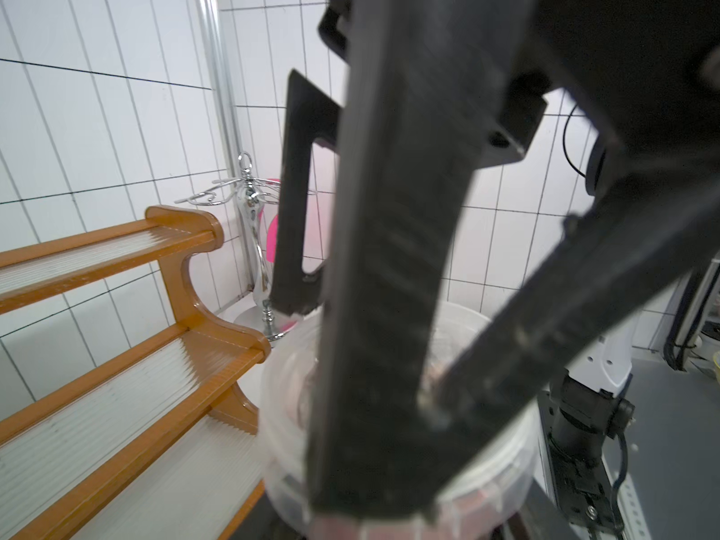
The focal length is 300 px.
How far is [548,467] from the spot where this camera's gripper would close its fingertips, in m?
0.426

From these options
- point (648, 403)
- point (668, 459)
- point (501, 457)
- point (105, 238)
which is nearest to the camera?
point (501, 457)

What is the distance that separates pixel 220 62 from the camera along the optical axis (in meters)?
0.706

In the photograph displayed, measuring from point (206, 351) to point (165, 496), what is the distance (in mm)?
168

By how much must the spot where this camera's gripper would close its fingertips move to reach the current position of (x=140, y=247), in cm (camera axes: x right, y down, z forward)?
(-21.5, -7.1, 21.7)

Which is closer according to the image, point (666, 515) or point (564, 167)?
point (666, 515)

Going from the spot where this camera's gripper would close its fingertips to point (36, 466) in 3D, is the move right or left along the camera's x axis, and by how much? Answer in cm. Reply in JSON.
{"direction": "left", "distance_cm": 27.0}

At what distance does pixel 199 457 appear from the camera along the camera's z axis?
43.2cm

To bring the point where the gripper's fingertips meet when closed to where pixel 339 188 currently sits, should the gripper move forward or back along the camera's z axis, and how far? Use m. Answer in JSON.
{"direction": "back", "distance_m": 0.051}

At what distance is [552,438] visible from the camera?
404 mm

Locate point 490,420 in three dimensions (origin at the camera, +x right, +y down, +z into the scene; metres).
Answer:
(0.022, 0.024, 0.048)

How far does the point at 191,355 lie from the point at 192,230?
0.140 metres

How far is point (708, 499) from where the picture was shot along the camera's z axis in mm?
334

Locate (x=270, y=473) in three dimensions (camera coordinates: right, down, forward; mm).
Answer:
(-19, 41, 68)

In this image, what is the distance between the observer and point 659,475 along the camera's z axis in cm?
36.4

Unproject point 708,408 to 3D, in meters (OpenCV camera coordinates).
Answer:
(0.598, 0.223, 0.450)

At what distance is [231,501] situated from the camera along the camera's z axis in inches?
14.98

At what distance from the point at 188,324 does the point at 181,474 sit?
177mm

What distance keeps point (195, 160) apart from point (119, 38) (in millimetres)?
210

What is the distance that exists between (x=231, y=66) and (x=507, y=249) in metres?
0.725

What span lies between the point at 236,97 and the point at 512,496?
33.70 inches

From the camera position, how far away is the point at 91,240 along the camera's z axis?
0.325 meters

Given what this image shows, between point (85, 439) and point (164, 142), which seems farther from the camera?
point (164, 142)

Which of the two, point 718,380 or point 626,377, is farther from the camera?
point 718,380

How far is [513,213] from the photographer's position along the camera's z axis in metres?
0.605

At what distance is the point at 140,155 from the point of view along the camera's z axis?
608 millimetres

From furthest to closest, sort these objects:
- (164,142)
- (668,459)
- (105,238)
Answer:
(164,142) > (668,459) > (105,238)
